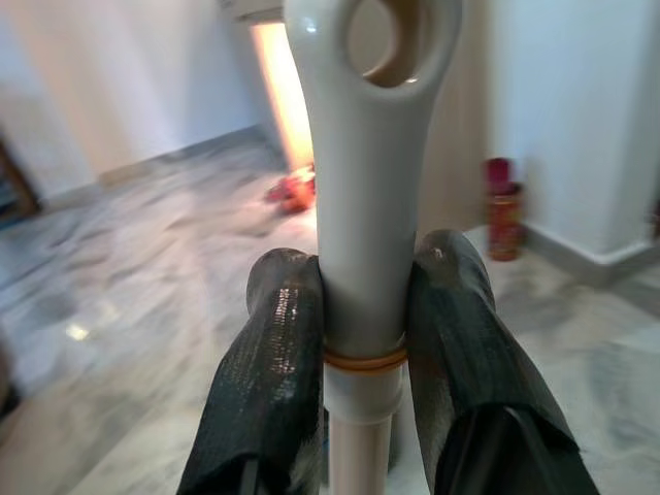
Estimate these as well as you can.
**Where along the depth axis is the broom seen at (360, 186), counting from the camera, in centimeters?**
Relative to the camera, the broom seen at (360, 186) sits at a depth of 7.3 cm.

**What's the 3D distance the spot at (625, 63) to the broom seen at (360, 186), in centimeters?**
distance from the spot at (625, 63) to the broom seen at (360, 186) is roughly 109.1 cm

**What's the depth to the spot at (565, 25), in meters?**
The spot at (565, 25) sits 0.976 m from the camera.

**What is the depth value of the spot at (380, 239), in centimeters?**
The distance between the lens and the spot at (380, 239) is 8.0 cm.

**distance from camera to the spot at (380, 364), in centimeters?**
The spot at (380, 364) is at a depth of 9.1 cm.

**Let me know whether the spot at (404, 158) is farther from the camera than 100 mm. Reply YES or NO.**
NO

